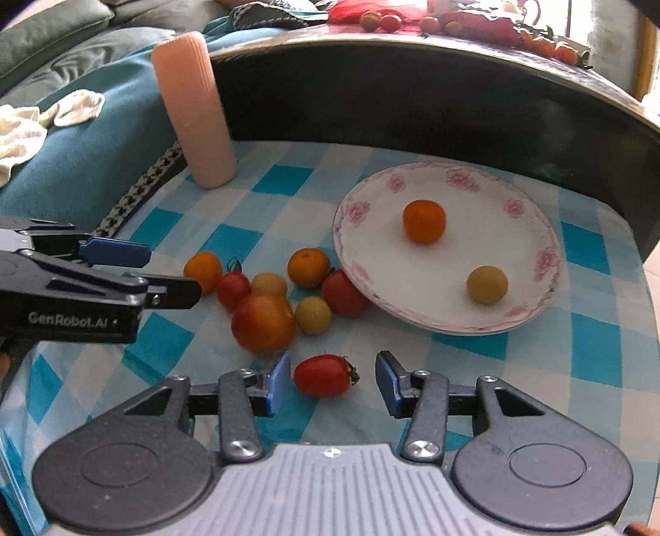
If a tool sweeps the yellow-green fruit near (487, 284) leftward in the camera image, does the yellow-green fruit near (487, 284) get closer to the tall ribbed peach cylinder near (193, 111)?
yes
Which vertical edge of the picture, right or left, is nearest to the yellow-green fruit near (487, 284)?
right
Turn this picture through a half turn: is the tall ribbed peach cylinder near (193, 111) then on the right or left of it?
right
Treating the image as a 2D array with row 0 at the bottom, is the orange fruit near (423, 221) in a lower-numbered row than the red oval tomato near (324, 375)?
no
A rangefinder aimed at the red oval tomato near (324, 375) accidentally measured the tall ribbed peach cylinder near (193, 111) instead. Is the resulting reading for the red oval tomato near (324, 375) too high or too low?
too high
